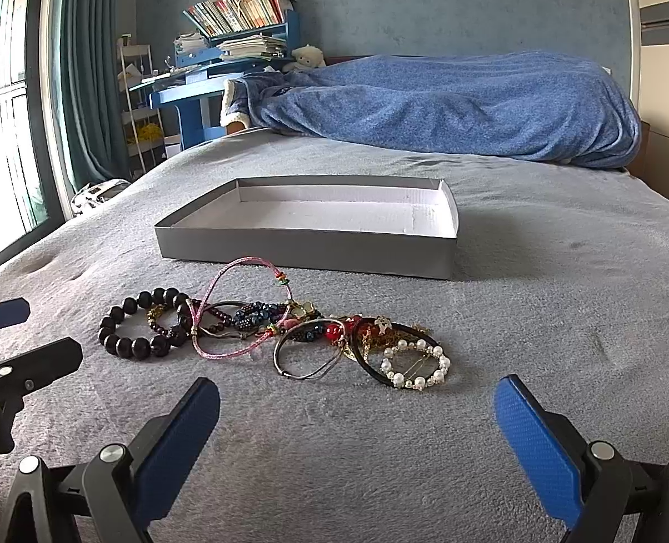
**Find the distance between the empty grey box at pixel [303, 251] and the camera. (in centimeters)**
28.6 centimeters

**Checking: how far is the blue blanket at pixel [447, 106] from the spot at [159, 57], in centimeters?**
197.0 centimeters

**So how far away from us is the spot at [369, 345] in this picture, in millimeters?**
200 millimeters

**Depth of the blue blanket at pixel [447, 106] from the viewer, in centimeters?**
90.0 centimeters

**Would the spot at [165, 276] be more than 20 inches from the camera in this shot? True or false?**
false

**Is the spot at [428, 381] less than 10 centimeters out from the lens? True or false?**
false

